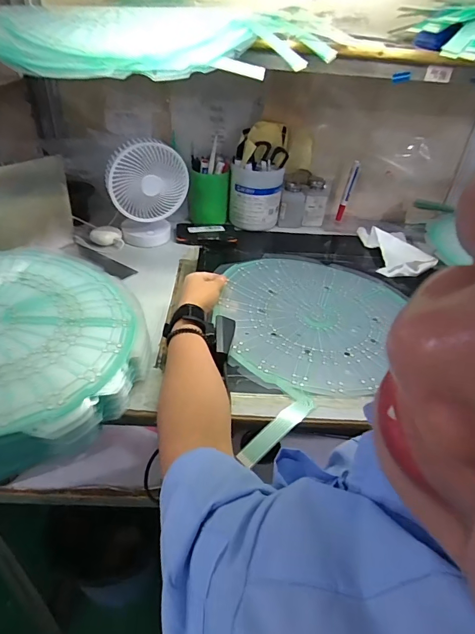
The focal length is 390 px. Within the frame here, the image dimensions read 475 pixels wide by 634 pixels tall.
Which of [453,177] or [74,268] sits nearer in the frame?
[74,268]

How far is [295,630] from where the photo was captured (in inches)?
6.34

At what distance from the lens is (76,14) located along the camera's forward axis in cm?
53.2

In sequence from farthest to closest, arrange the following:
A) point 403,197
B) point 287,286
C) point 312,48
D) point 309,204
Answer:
point 403,197 > point 309,204 > point 287,286 > point 312,48

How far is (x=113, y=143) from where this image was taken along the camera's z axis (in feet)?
2.663

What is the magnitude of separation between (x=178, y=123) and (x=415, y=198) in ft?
1.980

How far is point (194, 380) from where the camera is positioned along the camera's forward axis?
1.502ft

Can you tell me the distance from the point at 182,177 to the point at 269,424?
50.3 centimetres

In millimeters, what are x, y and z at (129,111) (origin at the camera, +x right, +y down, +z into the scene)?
(-236, -450, 866)

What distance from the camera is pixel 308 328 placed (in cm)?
62.1

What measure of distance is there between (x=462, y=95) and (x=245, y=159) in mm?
465

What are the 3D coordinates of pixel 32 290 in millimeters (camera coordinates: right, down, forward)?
(-278, -36, 535)

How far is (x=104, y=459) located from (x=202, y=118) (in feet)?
2.363

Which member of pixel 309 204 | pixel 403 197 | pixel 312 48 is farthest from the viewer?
pixel 403 197

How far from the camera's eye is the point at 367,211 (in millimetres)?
1021

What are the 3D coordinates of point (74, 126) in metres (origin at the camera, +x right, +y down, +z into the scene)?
(-0.329, -0.385, 0.798)

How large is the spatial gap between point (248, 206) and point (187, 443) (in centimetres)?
61.0

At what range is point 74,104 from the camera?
33.63 inches

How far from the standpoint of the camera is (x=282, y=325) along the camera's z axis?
0.620 meters

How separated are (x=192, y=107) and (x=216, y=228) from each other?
26.5 centimetres

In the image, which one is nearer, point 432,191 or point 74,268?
point 74,268

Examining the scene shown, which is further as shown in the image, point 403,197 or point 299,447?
point 403,197

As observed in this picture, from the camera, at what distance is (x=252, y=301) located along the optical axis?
659 mm
